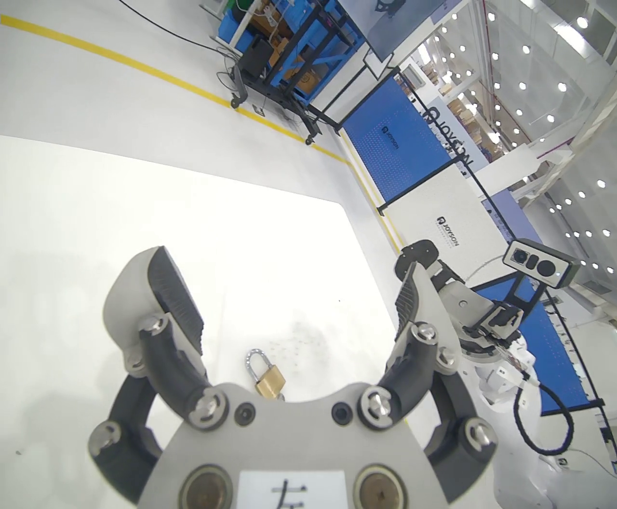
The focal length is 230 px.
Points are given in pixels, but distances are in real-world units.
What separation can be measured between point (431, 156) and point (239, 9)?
2.577m

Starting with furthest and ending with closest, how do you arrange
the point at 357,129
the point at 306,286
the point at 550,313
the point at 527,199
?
the point at 527,199, the point at 357,129, the point at 550,313, the point at 306,286

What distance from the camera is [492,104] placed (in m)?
5.921

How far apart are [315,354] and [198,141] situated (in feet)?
4.903

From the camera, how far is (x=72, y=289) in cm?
24.2

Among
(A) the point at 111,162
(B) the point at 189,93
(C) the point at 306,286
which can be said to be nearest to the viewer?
(A) the point at 111,162

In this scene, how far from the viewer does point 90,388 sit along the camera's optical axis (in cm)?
21.9

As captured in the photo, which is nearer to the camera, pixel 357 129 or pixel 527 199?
pixel 357 129

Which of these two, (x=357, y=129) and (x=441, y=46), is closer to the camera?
(x=357, y=129)

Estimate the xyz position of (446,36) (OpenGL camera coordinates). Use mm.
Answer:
(3518, 5270, -5097)

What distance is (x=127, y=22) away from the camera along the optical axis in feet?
4.644

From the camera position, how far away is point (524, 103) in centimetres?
555.3

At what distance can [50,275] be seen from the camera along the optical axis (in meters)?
0.233

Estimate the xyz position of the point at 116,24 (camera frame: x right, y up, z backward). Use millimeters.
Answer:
(-1212, 1522, -1341)

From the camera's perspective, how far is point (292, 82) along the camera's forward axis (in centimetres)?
220.5

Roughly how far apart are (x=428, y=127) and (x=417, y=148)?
10.03 inches

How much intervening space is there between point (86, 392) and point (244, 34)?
3.070m

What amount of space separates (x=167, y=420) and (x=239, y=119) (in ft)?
6.795

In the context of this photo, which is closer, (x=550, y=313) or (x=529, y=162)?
(x=550, y=313)

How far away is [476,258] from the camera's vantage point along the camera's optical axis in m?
2.514

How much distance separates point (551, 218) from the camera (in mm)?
5984

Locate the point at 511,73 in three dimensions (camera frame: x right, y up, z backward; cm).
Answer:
(539.7, 465.1, -528.1)

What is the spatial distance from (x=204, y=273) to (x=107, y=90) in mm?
1452
